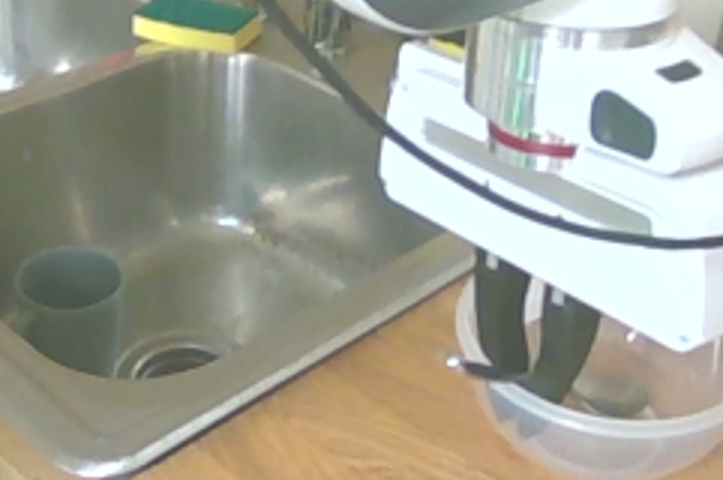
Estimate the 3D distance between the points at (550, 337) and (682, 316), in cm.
8.7
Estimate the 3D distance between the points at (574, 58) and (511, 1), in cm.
5.5
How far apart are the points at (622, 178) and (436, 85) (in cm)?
12.0
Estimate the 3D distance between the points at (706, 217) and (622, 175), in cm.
3.6
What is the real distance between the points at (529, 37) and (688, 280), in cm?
11.4
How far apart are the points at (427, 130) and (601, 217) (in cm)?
11.0
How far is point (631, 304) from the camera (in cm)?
49.1
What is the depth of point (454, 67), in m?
0.560
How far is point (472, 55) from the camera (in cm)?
49.3
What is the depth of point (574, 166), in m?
0.495
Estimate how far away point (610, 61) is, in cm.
46.0
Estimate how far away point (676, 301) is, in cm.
46.9
